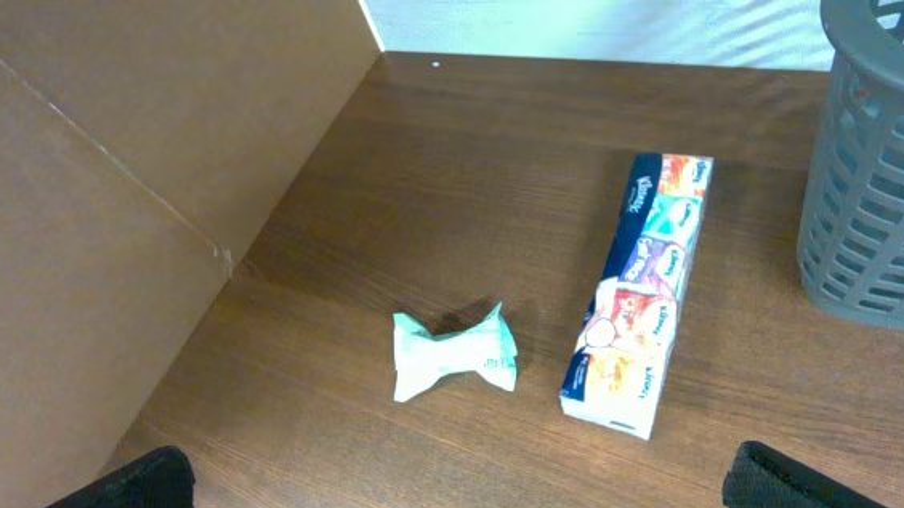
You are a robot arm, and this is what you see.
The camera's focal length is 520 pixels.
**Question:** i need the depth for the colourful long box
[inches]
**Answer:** The distance from the camera to the colourful long box comes out to 15.9 inches.

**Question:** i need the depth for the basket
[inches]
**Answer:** The distance from the camera to the basket comes out to 12.1 inches.

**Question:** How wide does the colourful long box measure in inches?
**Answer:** The true width of the colourful long box is 2.6 inches.

